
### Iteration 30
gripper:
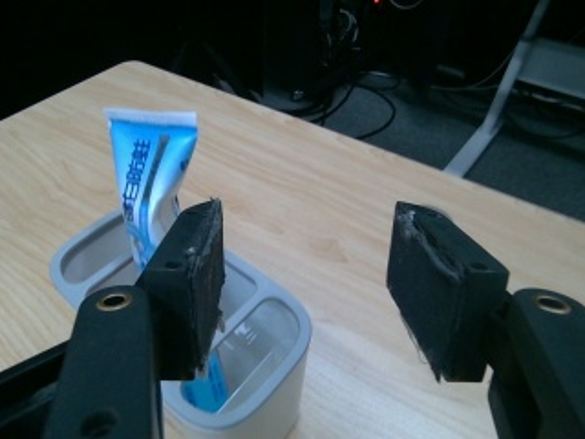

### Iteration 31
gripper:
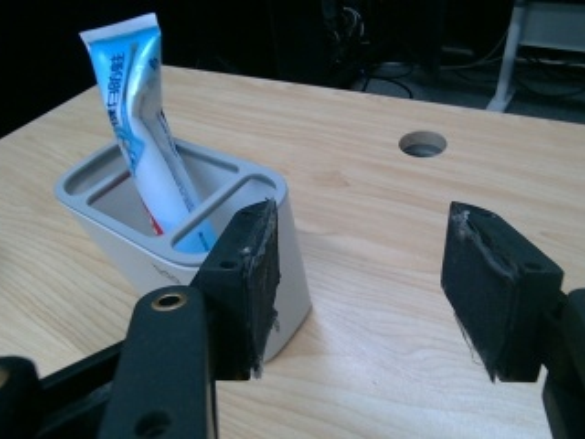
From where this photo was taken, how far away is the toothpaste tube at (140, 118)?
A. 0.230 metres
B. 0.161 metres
A
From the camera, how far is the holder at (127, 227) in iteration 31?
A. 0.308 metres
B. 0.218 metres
B
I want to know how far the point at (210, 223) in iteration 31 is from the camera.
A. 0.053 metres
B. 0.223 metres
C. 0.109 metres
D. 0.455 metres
B
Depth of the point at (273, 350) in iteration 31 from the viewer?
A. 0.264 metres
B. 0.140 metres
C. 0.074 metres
A
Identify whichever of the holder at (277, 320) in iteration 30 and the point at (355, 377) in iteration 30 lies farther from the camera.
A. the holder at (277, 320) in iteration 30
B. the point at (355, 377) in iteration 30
B
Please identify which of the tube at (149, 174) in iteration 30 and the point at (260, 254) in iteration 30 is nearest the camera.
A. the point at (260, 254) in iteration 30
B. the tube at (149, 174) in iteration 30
B
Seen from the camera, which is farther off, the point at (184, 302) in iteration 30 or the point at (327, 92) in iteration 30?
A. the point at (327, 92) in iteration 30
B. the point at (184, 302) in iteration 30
A
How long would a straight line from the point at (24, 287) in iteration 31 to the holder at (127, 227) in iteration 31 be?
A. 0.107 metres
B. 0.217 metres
B
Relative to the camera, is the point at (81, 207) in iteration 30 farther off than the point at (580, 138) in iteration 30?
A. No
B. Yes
A
